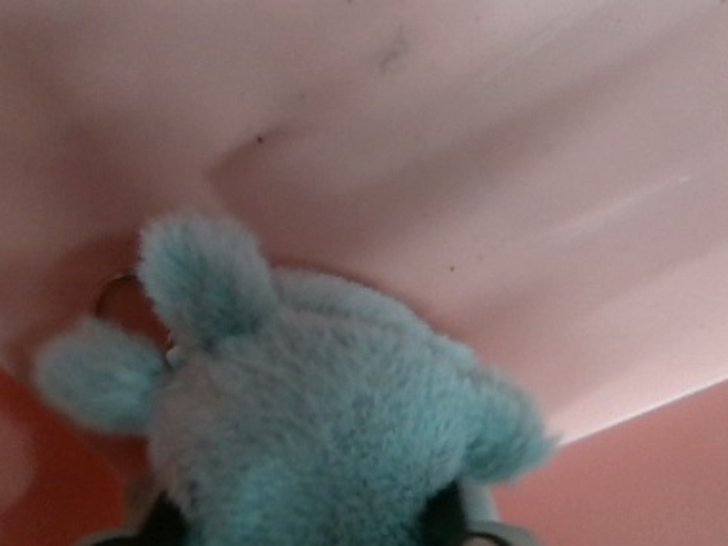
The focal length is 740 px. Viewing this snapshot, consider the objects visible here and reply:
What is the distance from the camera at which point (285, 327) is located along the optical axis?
0.142 m

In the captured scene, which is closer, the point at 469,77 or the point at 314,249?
the point at 469,77

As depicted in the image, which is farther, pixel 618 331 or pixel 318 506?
pixel 618 331

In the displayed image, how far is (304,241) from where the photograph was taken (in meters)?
0.165

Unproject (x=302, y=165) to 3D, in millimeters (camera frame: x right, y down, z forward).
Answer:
(-13, -23, 153)

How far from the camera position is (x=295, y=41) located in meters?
0.137

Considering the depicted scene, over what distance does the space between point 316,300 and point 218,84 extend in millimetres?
49

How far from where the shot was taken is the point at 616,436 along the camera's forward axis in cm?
21.5

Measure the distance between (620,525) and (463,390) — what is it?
8.7 cm

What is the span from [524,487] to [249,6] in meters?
0.155

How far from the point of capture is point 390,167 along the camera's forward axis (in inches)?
6.12

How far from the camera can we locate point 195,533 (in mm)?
126

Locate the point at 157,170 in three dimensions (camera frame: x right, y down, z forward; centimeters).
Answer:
(-4.2, -2.1, 15.0)

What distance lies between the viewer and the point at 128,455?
203mm

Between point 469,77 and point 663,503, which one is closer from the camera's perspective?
point 469,77

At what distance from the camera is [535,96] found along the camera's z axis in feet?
0.490

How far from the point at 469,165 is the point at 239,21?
5.6 centimetres

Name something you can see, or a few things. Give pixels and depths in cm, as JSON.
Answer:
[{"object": "teal plush toy", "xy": [323, 445], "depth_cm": 12.9}]
